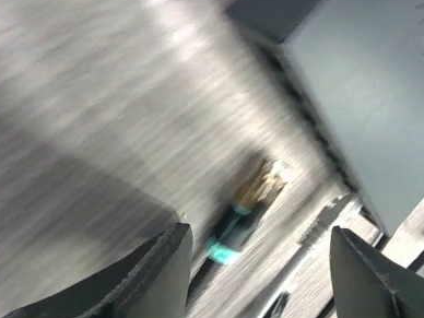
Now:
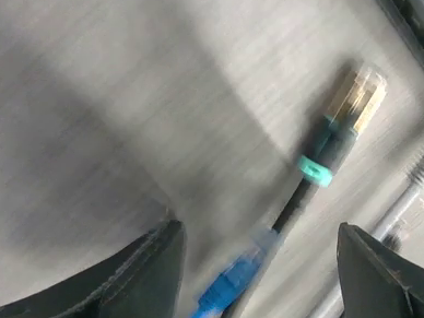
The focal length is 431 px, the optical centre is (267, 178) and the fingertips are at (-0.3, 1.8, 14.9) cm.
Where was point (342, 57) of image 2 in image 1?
[247, 148]
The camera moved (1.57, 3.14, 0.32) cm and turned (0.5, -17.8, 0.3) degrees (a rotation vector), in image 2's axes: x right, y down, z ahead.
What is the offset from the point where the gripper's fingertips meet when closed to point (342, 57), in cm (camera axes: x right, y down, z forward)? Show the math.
Same point in image 1: (247, 148)
Lens distortion: small
With the camera's turn undone = (247, 148) rotated by (-0.5, 17.8, -0.3) degrees = (383, 151)
Shift in y = 151 - 57 = 94 px
Pixels from centre = 151 - 178 = -27 px
Depth = (focal length * move down - pixels from centre * move ahead) / shift = (431 * 3.14 - (-27) * 0.32) / 94 = (1353.34 - (-8.64)) / 94 = 1361.98 / 94 = 14.5 cm
Right of the camera = (x - centre x) * depth / focal length = (342 - 267) * 14.5 / 431 = 2.5 cm
Down from the camera = (y - centre y) * depth / focal length = (57 - 178) * 14.5 / 431 = -4.1 cm
From the fingertips = (right, down, depth) - fingertips = (2.5, -4.1, 14.5) - (-0.3, 1.8, 14.9) = (2.8, -5.9, -0.4) cm
Between the fingers? no
